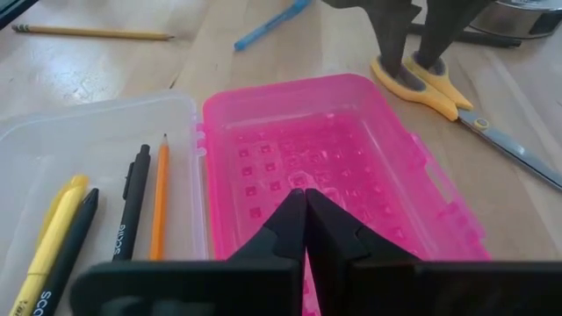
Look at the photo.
If a bug swapped left and right in a detector, which object would it wrongly call the right one, the yellow pen at (59,219) or the orange pencil at (159,222)?
the yellow pen
Should someone behind the camera, looking the same way, grab the black pen at (135,183) with their right or left hand if they want to reach across their body?
right
Viewed from the camera, which direction does the yellow pen at (59,219) move if it trades places with the orange pencil at (159,222): left or right?
right
